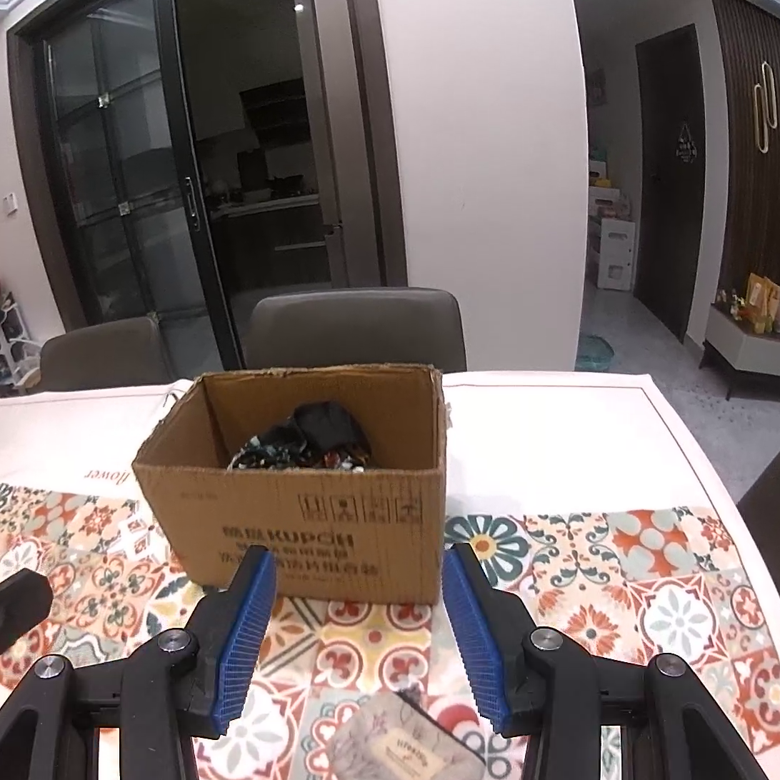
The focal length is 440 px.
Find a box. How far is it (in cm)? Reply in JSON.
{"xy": [345, 536], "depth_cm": 30.6}
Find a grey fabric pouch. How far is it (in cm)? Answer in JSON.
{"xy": [401, 768], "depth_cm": 23.0}
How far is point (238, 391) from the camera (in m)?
0.421
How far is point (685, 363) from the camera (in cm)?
201.8
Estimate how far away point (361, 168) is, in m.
1.286
